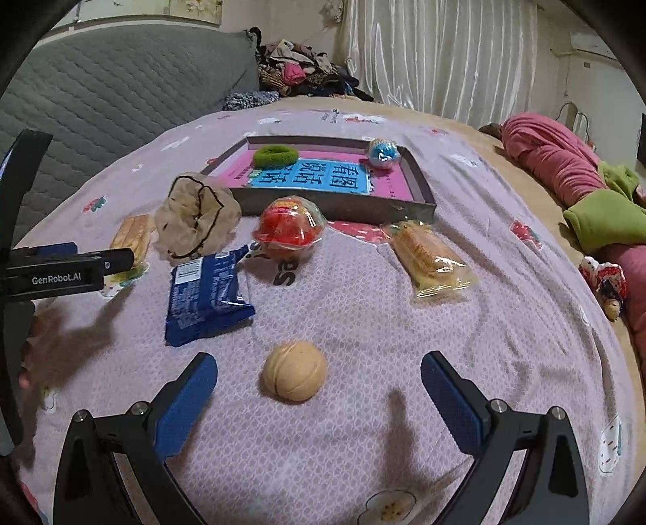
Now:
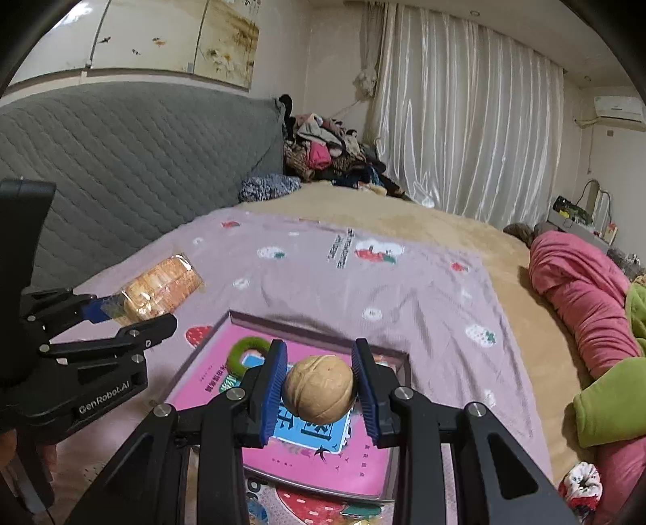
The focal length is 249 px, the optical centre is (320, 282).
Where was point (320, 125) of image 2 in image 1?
[291, 49]
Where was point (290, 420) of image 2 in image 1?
[317, 180]
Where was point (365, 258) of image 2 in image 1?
[353, 121]
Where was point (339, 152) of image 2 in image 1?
[313, 69]
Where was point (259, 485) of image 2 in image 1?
hidden
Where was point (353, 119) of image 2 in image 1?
[322, 44]
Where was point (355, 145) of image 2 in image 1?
[327, 64]
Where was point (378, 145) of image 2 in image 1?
[350, 64]
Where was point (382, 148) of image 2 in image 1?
[353, 66]
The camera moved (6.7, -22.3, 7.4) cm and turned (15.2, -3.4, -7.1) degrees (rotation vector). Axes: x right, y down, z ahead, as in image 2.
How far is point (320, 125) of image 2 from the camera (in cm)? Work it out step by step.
Match in image 1: (291, 49)
Lens distortion: too large to triangulate
Depth ~ 165.5 cm
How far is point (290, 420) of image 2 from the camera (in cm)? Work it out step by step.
Match in image 1: (317, 180)
Lens distortion: too large to triangulate
Depth ~ 27.6 cm
